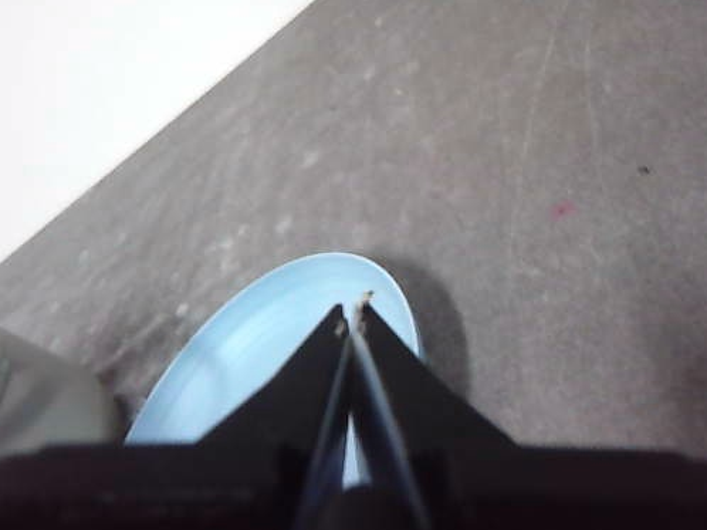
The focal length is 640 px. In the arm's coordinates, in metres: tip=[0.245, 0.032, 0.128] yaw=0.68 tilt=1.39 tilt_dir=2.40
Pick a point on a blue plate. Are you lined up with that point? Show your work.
Blue plate: pixel (249, 348)
Going straight down, the gripper lands: below the image
Offset right in the image ≈ -0.158 m
Offset up in the image ≈ 0.157 m
Image right, in the arm's axes = (cos(yaw), sin(yaw)) = (cos(0.68), sin(0.68)) = (0.778, 0.629)
Image up, in the arm's axes = (-sin(yaw), cos(yaw)) = (-0.629, 0.778)
Move = offset right * image right + offset up * image up = -0.158 * (0.778, 0.629) + 0.157 * (-0.629, 0.778) = (-0.222, 0.023) m
New position = tip + move = (0.245, 0.032) + (-0.222, 0.023) = (0.023, 0.055) m
Distance to move = sqrt((-0.222)^2 + 0.023^2) = 0.223 m
Lined up (within 0.02 m)? 0.223 >= 0.02, so no
